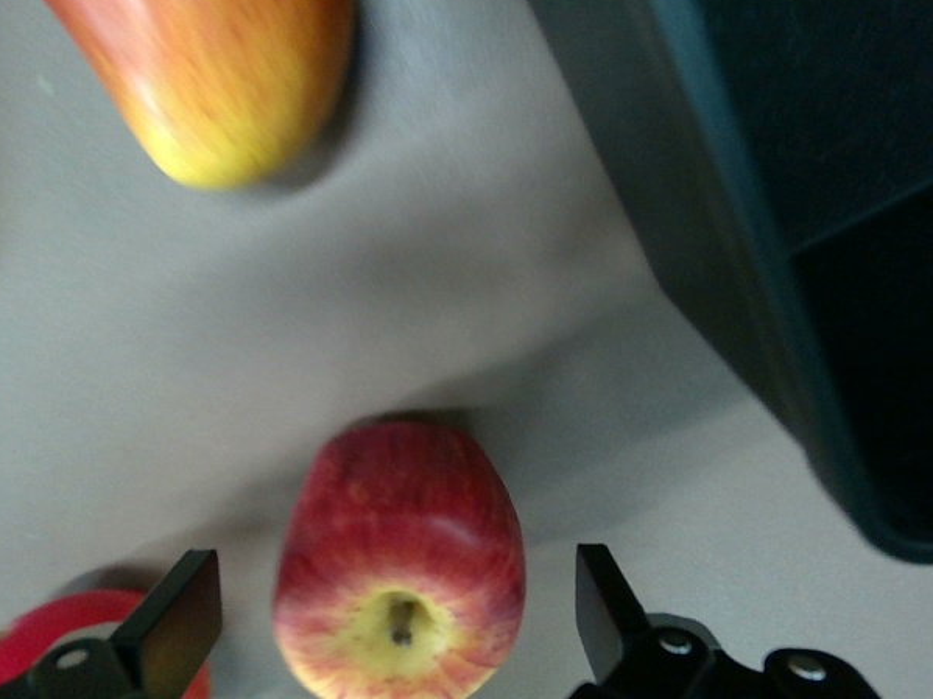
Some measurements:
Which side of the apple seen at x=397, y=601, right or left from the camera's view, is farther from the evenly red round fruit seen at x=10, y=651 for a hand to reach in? right
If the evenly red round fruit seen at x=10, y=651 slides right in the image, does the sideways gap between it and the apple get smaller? yes
